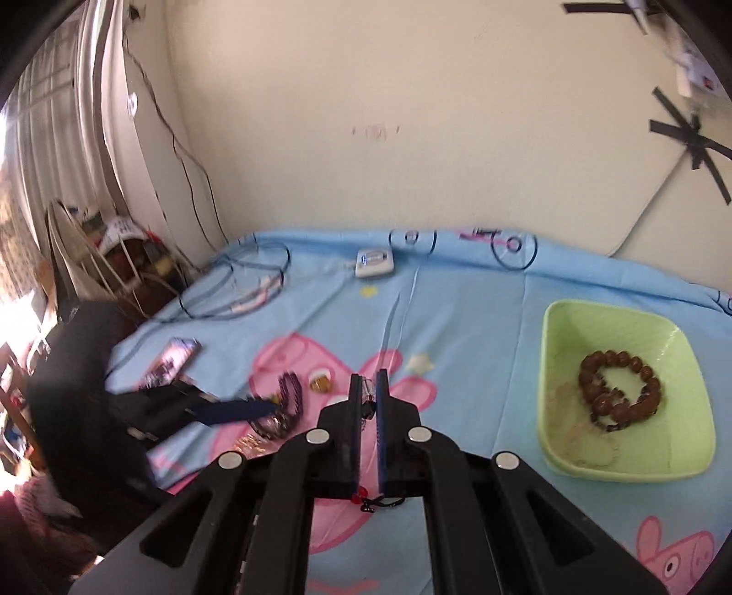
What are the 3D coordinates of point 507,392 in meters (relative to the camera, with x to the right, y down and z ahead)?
(0.122, 0.069, 0.221)

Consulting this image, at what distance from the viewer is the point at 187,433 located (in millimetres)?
243

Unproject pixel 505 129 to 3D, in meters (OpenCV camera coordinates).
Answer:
(0.180, -0.242, 0.280)

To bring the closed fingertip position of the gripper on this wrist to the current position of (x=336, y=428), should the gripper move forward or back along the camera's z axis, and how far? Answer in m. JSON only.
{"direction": "back", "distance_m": 0.041}

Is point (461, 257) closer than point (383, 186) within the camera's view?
Yes

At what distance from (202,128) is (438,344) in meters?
0.746

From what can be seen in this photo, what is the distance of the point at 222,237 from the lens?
2.400ft

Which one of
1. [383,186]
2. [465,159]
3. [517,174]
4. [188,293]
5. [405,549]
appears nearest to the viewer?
[405,549]

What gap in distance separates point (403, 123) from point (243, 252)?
0.473 metres

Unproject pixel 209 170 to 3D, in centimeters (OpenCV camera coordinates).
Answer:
(-42.8, -38.4, 59.9)

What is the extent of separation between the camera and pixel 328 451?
76 millimetres

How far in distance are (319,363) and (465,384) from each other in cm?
15.4

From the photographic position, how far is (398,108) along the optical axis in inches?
13.01

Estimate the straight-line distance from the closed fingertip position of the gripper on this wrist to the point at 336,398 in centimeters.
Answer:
13.8

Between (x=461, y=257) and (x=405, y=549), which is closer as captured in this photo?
(x=405, y=549)

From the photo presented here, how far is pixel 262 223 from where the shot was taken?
0.626 meters

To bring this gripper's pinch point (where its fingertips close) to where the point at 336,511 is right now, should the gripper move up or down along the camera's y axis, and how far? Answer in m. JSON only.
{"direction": "down", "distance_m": 0.108}

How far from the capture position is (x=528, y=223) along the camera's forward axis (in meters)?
0.343

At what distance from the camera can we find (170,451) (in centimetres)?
22.5

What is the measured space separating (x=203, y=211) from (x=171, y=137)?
251 millimetres

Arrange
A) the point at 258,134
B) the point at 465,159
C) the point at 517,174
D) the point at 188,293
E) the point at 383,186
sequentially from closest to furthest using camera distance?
the point at 517,174 → the point at 465,159 → the point at 383,186 → the point at 258,134 → the point at 188,293

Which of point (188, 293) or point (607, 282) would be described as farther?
point (188, 293)

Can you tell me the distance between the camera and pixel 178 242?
2.083 ft

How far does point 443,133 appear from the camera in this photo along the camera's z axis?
32.7cm

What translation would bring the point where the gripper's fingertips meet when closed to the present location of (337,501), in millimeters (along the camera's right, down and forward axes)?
(-24, 103, 46)

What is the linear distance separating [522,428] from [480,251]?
25.6 cm

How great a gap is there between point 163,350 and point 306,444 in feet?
1.411
